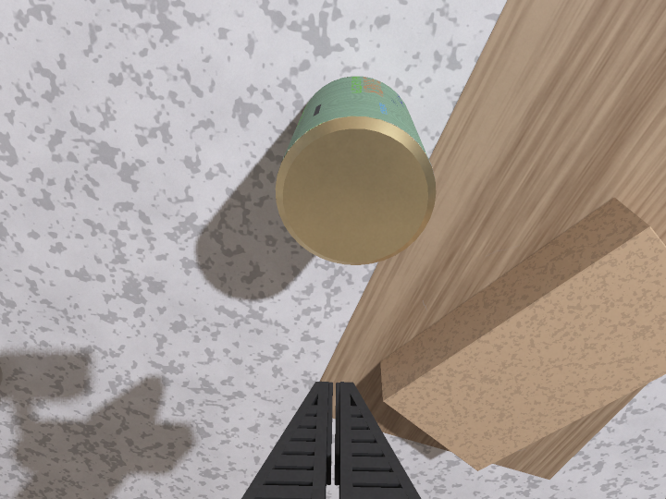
What's the straight distance from the can at x=355, y=175 over to pixel x=422, y=257?
~0.162 meters
Give me the direct distance from the box at x=539, y=342 to pixel x=496, y=124.
0.156 meters or so.
From this vantage point, how far off is pixel x=18, y=47?
0.284 meters.
What is the distance between the camera and the box at x=539, y=342?
0.324 meters.
Of pixel x=320, y=150 and pixel x=591, y=210, which is a longer way from the camera?
Pixel x=591, y=210 is further.
